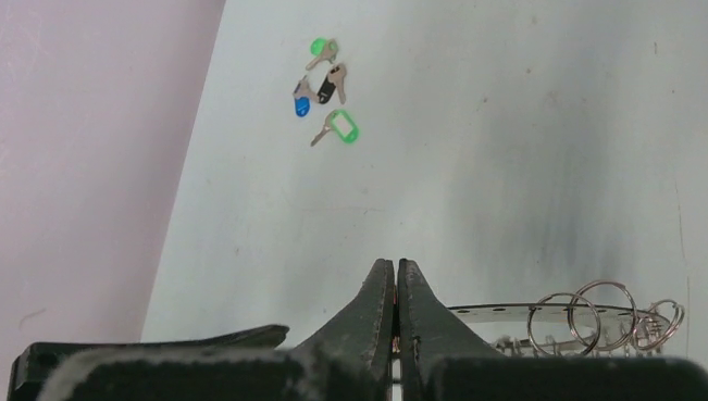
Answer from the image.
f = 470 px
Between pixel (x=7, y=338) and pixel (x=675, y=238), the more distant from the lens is pixel (x=7, y=338).
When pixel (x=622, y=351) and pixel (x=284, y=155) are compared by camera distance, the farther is pixel (x=284, y=155).
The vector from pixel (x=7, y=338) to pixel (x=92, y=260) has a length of 138 millimeters.
